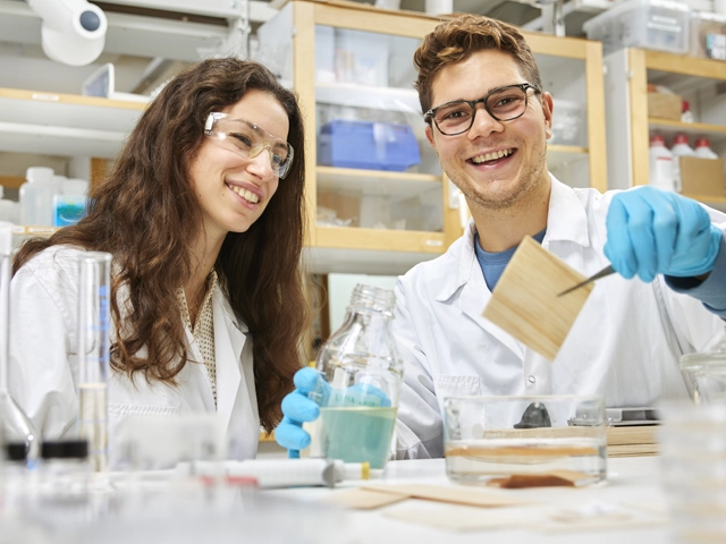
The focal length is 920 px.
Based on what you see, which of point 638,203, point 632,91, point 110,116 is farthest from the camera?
point 632,91

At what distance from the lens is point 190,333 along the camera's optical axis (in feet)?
5.64

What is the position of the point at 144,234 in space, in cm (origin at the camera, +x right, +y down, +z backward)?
(-42, -7, -177)

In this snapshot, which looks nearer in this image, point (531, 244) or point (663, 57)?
point (531, 244)

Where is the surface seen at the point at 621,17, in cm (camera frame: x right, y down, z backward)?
(108, -106, -386)

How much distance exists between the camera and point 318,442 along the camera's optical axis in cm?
115

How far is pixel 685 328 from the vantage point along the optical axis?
6.01 ft

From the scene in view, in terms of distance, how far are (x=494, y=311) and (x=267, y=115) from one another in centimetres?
99

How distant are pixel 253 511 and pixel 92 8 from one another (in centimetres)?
274

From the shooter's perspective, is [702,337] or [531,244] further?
[702,337]

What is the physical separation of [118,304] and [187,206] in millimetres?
283

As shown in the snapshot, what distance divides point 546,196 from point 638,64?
1.93 m

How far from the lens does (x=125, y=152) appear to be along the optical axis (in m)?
1.93

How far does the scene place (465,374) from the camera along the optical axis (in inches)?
74.4

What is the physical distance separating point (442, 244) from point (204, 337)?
5.56 feet

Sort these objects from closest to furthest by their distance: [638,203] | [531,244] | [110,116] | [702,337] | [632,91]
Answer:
[531,244] → [638,203] → [702,337] → [110,116] → [632,91]

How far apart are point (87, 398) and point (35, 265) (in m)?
0.79

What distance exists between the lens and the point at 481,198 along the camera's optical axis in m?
2.01

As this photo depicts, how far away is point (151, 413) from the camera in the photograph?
61.8 inches

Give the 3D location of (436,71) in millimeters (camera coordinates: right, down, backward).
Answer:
(166, -455, -2089)

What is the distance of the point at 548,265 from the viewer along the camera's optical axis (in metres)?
1.02

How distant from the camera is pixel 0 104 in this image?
2960 mm

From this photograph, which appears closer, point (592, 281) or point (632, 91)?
point (592, 281)
